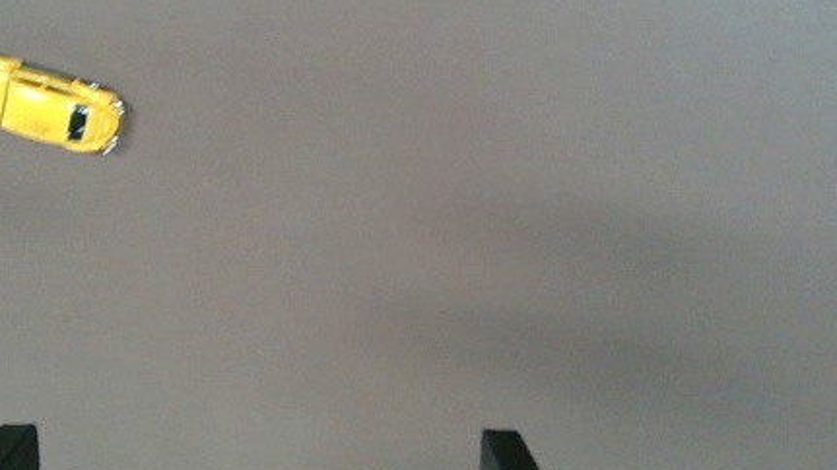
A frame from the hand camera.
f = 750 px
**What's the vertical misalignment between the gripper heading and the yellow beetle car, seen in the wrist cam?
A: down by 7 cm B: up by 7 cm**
B

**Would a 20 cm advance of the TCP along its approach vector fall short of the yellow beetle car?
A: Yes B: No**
A

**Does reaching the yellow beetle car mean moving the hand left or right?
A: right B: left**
B

